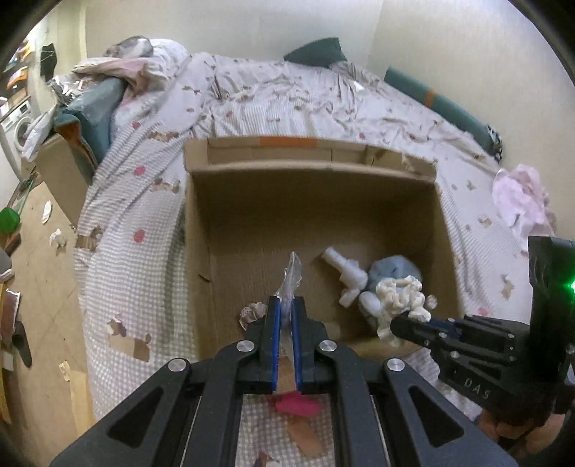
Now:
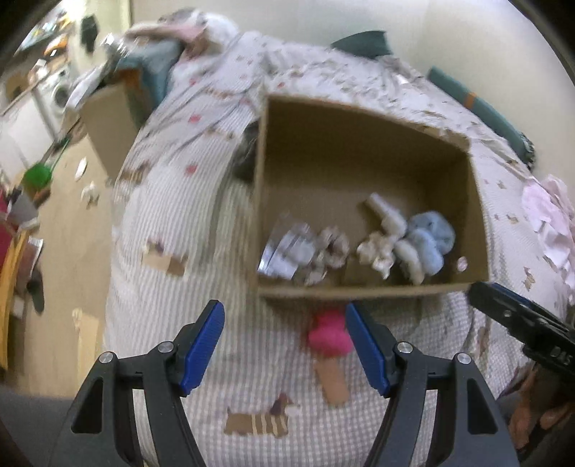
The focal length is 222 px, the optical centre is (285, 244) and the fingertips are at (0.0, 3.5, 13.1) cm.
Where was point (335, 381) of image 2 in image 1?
[308, 438]
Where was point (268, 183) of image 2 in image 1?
[214, 252]
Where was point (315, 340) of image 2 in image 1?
[283, 407]
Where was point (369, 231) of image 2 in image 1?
[328, 287]
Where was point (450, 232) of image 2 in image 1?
[417, 275]
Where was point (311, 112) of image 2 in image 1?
[244, 176]
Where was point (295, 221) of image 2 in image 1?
[247, 293]
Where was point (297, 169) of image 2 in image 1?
[244, 231]
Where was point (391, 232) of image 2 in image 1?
[350, 286]
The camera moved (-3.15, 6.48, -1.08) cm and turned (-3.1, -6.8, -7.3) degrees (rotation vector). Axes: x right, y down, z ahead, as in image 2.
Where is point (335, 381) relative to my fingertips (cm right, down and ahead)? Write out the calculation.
Same point in image 1: (308, 438)
Lens distortion: too large to triangulate
Depth ≈ 19.4 cm
Right of the camera ≈ 5.3 cm
Down from the camera ≈ 14.2 cm
From the fingertips = (right, down, depth) - fingertips = (5.3, 14.2, 19.4) - (0.0, 3.5, 13.1) = (5.3, 10.7, 6.3) cm
Between the fingers? no
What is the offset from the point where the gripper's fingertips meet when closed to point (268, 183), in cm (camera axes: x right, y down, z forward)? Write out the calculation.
Same point in image 1: (214, 252)
Lens distortion: small
Without the rotation = (214, 252) rotated by (3.1, 6.8, 7.3) degrees = (242, 233)
Parallax in y = 233 - 183 = 50 px
Pixels from centre = 233 - 244 = -11 px
Depth = (focal length × move down - pixels from centre × move ahead) / parallax = (222 × 6.48 - (-11) × (-1.08)) / 50 = (1438.56 - 11.88) / 50 = 1426.68 / 50 = 28.5 cm
Right of the camera ≈ -2.2 cm
Down from the camera ≈ -8.2 cm
From the fingertips = (right, down, depth) - fingertips = (-2.2, -8.2, 28.5) - (0.0, 3.5, 13.1) = (-2.2, -11.7, 15.4) cm
Between the fingers? no
